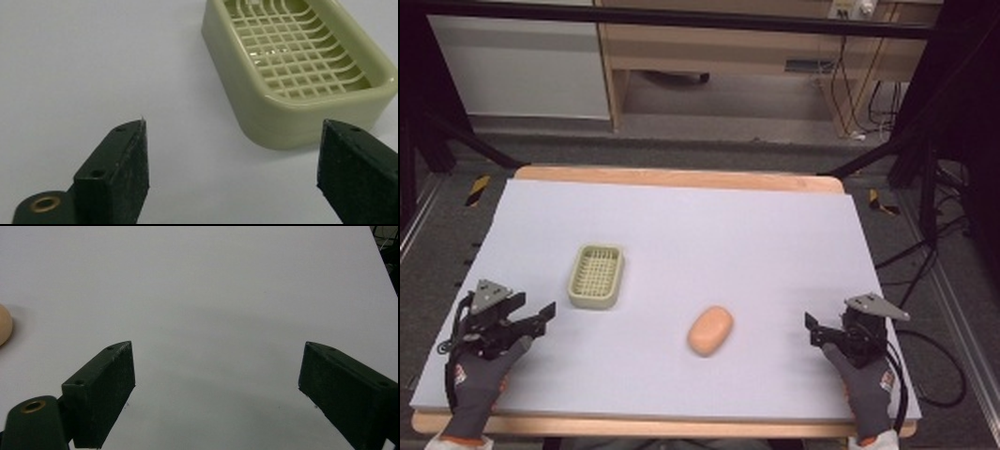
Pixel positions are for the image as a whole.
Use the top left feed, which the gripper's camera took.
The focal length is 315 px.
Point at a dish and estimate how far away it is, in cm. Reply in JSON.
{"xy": [298, 60], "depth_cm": 20.2}
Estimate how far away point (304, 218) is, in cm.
14.8
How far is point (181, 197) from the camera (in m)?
0.150
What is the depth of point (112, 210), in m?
0.069
